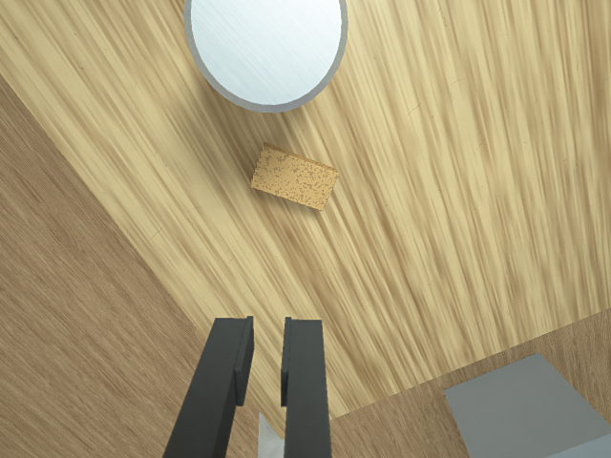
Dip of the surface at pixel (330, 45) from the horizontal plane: 0°
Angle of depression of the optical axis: 66°
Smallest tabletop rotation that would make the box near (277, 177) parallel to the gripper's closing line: 20°
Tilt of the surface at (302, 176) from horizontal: 0°
